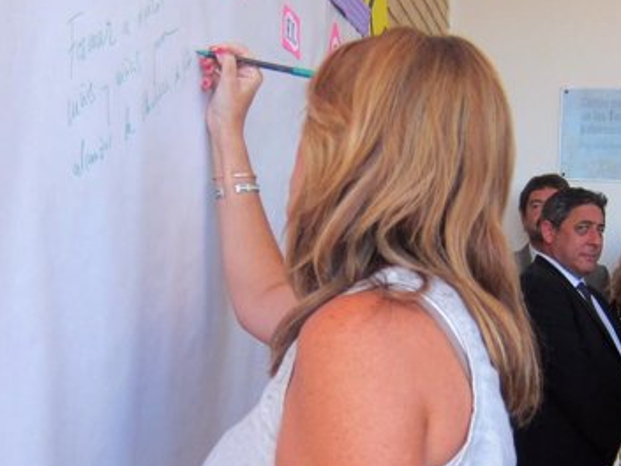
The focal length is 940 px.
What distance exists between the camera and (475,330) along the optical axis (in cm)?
86

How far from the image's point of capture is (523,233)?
4478 millimetres

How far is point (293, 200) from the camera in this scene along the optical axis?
3.19 feet

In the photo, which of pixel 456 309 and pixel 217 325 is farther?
pixel 217 325

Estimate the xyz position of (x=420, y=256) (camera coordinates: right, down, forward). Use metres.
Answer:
(0.11, 0.02, 0.89)

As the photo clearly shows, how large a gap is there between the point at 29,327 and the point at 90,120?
0.24 meters

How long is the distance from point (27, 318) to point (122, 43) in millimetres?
344

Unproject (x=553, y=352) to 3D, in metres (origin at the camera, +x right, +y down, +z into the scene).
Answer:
(0.64, 0.31, 2.43)

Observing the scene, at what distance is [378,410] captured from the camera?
727 millimetres

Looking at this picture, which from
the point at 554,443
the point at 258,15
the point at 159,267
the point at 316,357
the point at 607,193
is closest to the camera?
the point at 316,357

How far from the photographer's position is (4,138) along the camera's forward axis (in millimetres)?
860

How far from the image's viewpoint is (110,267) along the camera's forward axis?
106 cm

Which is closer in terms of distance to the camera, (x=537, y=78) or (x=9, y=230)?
(x=9, y=230)

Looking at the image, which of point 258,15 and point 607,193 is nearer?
point 258,15

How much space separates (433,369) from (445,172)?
209 millimetres

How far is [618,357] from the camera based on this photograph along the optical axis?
2.53 meters

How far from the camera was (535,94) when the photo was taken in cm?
459

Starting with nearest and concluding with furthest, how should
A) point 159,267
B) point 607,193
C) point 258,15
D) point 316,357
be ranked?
point 316,357
point 159,267
point 258,15
point 607,193

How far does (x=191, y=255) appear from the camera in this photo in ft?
4.20

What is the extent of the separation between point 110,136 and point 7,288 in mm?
249

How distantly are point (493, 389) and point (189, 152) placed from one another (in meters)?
0.59

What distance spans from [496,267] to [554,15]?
3.93m

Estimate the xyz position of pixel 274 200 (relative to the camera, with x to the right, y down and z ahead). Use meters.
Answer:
(-0.06, -0.06, 1.66)
